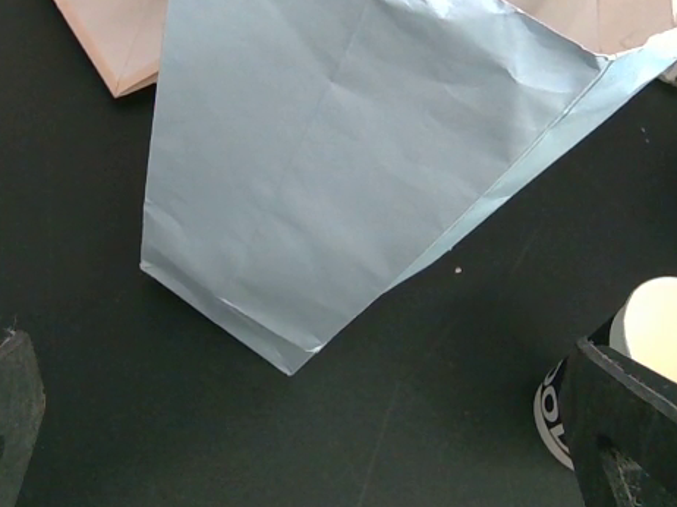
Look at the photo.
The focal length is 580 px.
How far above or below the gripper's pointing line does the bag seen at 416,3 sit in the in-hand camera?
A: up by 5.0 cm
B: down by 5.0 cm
A
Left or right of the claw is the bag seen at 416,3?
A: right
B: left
A
